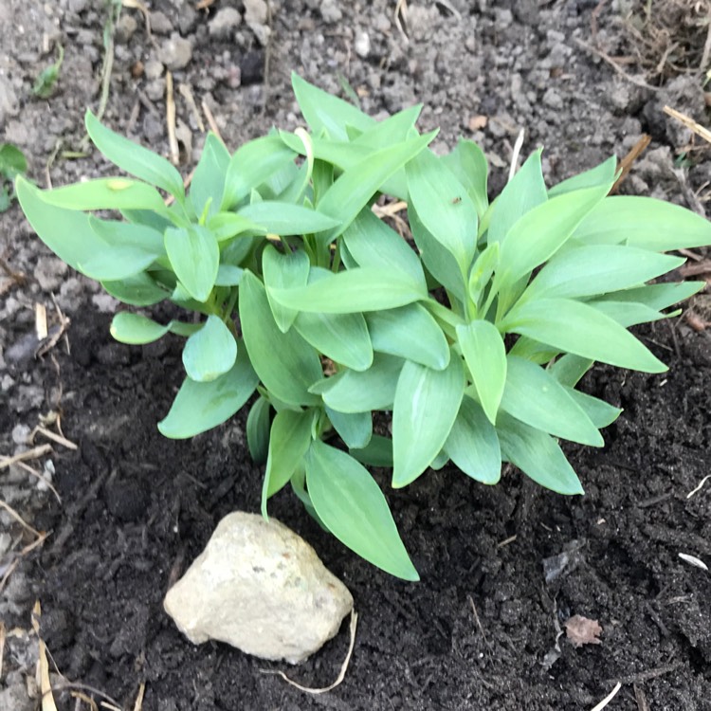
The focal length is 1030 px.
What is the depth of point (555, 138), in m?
0.713
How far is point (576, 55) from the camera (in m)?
0.731
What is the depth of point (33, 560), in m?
0.594
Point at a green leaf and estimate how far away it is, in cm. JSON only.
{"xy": [581, 333], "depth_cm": 47.5}
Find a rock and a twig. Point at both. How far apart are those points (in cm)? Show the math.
Rock: at (259, 592), depth ≈ 55.3 cm
Twig: at (342, 667), depth ≈ 57.2 cm
Difference in the image plane ≈ 6.4 cm
Depth difference = 57.2 − 55.3 = 1.9 cm
Total distance = √(difference in the image plane² + depth difference²) = √(6.4² + 1.9²) = 6.7 cm
